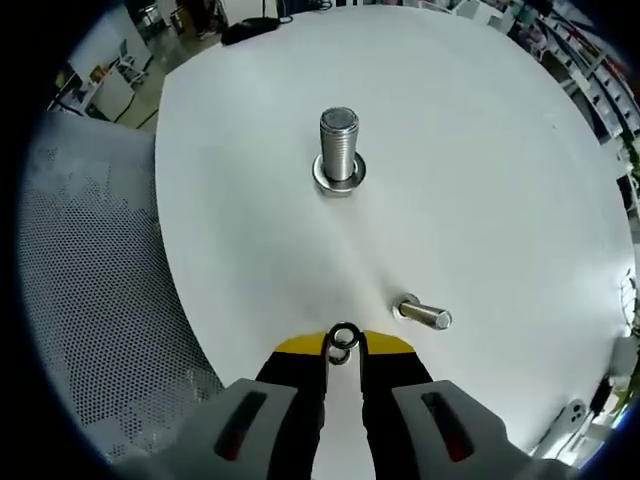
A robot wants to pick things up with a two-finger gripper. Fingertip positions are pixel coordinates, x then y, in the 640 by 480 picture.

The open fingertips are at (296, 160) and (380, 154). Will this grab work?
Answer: Yes

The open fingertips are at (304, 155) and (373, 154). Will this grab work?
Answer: Yes

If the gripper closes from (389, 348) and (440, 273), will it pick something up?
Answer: Yes

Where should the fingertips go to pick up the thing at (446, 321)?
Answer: [[379, 288], [454, 330]]

